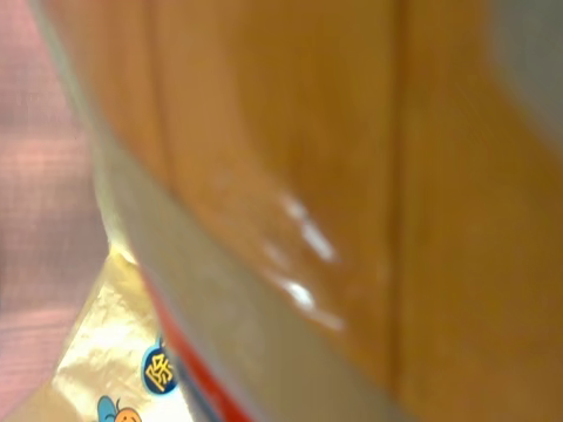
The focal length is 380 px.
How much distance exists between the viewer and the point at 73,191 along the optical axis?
34.7 centimetres

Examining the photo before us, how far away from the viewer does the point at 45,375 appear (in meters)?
0.38

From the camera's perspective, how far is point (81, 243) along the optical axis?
35.8 centimetres

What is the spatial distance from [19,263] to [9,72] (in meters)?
0.17

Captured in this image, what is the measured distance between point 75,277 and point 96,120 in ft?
0.48

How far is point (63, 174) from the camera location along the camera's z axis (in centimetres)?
34.3

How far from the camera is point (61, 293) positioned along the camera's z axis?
366 millimetres

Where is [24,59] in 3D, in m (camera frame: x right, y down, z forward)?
(-0.209, -0.124, 0.320)

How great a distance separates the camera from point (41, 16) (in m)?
0.31

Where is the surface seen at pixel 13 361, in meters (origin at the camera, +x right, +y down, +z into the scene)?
(-0.256, 0.144, 0.376)

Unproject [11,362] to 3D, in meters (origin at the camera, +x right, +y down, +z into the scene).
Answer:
(-0.258, 0.145, 0.376)

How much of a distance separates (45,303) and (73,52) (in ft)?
0.74

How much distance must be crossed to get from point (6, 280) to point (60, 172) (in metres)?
0.11

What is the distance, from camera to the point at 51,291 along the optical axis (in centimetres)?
36.5

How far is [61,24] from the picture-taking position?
316mm

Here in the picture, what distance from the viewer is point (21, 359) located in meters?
0.38
